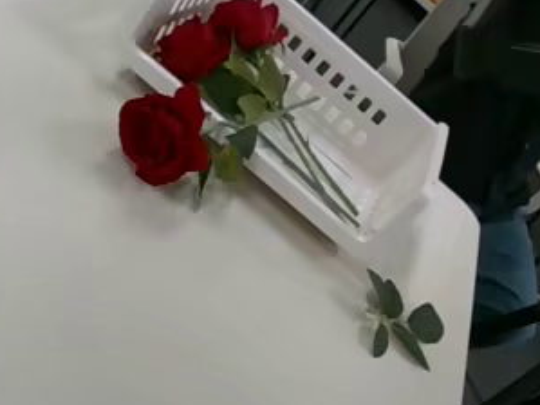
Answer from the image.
The camera's distance to the broad serrated leaf at pixel (387, 295) comes out to 754 millimeters.
The red rose at pixel (156, 138) measures 69 millimeters across.
Straight-line distance, the red rose at pixel (156, 138) to the broad serrated leaf at pixel (387, 295): 298 millimeters.
